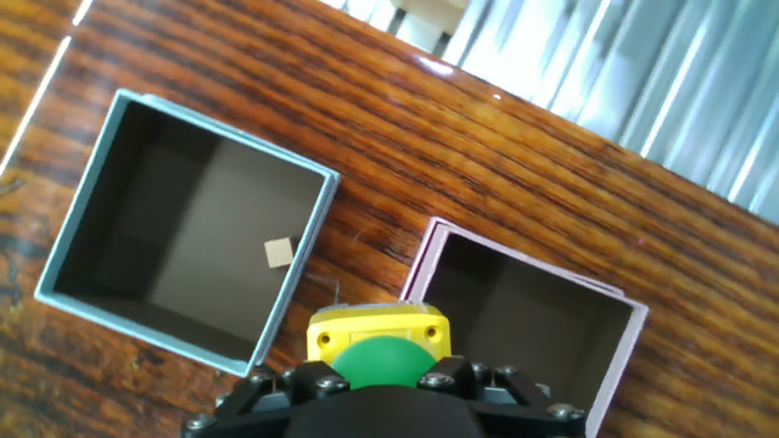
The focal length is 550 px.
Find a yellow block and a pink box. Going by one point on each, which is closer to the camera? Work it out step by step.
Yellow block: pixel (325, 335), depth ~ 18.0 cm
Pink box: pixel (542, 320), depth ~ 42.6 cm
Comparison: 18.0 < 42.6
Answer: yellow block
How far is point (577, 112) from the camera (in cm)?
43.6
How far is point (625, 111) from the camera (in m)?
0.436
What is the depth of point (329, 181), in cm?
37.4
